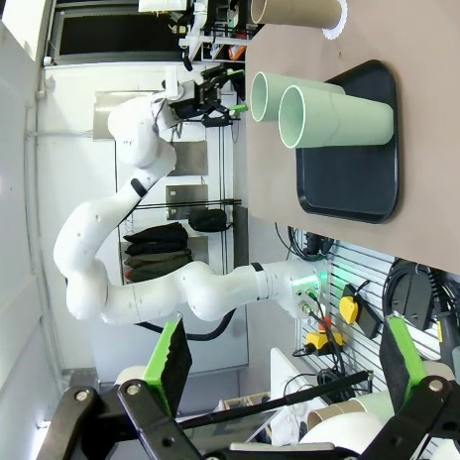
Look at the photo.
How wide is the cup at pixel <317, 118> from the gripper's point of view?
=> About 0.073 m across.
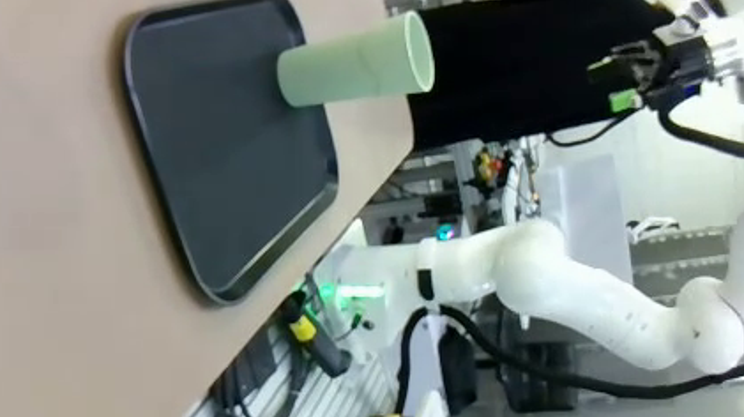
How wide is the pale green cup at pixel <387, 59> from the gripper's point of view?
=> About 0.069 m across.
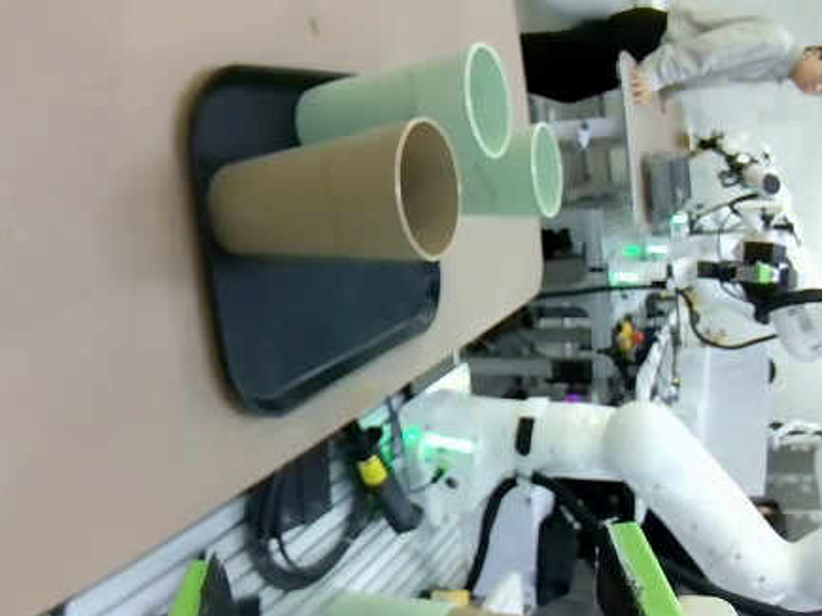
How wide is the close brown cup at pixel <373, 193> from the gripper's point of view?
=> About 0.071 m across.
